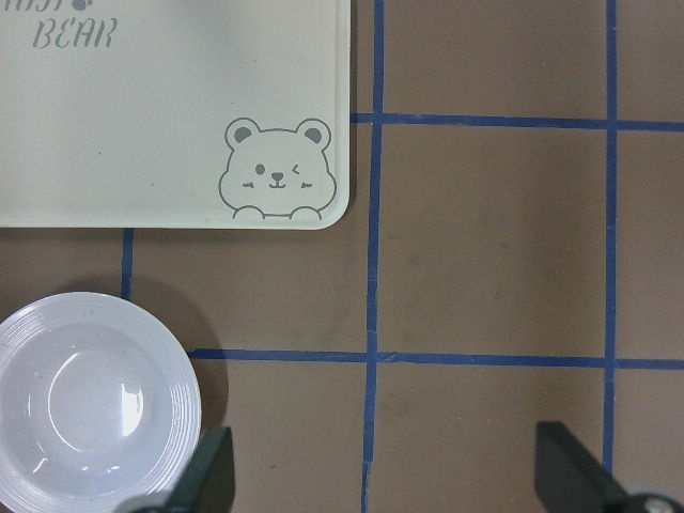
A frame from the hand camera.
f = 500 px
Check whether the distance from the camera to the cream tray near 159,118 is below 40 cm.
No
how far away is the white round plate near 86,401 from the camera in this shot
48.8 cm
I need the actual distance from the white round plate near 86,401 to point 108,459, not the on-screen one.
6.0 cm
How far off is point 440,241 from whoever took this picture?
50.0 cm
